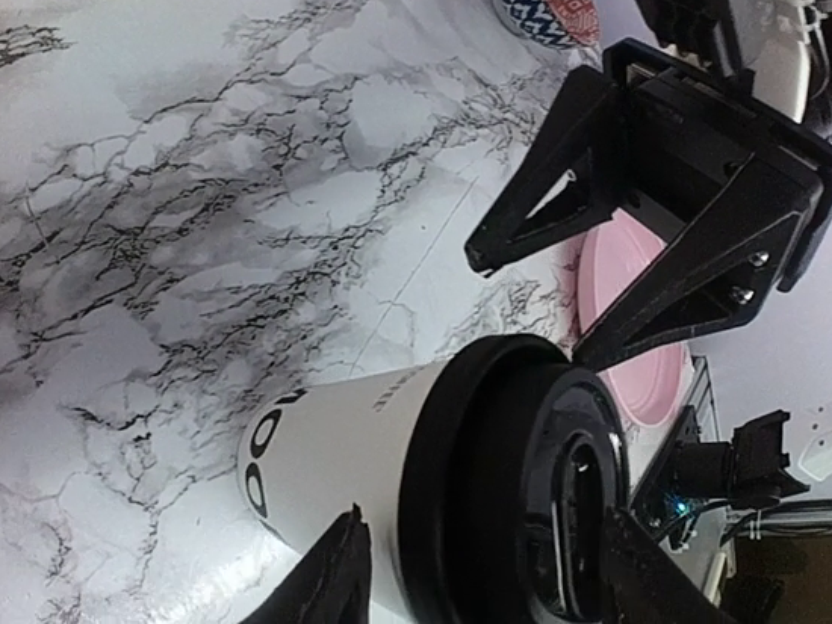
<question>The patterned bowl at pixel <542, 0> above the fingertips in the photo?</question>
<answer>yes</answer>
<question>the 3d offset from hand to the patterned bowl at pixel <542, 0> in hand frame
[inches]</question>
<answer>right: 1.7, up: 5.0 and forward: 12.7</answer>
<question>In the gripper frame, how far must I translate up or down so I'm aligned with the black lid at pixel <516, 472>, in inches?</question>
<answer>up: 0.4</answer>
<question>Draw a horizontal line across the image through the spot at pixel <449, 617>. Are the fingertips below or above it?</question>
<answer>above</answer>
